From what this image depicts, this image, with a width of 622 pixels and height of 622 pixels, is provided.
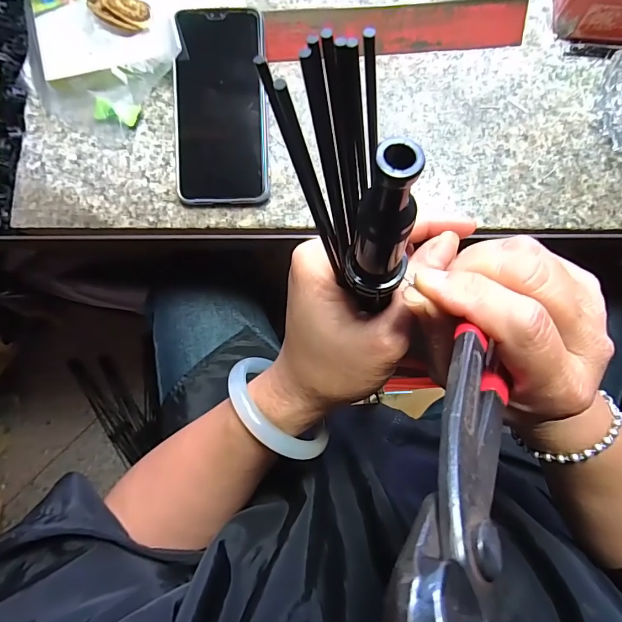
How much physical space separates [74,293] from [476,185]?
0.697m

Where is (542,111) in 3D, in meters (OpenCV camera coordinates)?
(0.205, -0.176, 0.322)

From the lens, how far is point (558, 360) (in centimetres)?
13.1

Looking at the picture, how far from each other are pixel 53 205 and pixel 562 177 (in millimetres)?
433

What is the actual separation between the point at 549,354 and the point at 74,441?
1.311m

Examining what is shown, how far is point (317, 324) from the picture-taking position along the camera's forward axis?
174mm

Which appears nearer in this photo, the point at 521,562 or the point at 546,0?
the point at 521,562

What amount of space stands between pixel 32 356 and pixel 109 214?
0.998m

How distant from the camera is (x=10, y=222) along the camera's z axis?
0.361 meters

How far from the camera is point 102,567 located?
0.243 meters

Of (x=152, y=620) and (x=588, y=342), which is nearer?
(x=588, y=342)

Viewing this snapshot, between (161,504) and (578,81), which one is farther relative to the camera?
(578,81)

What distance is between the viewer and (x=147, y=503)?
0.834 ft

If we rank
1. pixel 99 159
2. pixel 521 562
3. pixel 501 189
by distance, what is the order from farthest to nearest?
pixel 99 159 > pixel 501 189 > pixel 521 562

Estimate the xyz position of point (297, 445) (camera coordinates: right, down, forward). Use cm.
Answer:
(-0.5, 7.0, 21.4)

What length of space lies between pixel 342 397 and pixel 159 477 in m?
0.140

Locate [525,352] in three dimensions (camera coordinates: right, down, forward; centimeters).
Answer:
(7.4, 1.4, 12.9)

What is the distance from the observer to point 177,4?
33.7 centimetres

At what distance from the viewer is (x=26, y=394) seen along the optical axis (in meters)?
1.169

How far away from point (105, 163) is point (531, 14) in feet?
1.320

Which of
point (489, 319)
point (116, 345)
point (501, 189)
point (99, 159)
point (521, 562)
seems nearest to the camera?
point (489, 319)

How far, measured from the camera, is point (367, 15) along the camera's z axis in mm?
324

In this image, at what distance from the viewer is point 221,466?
234 mm
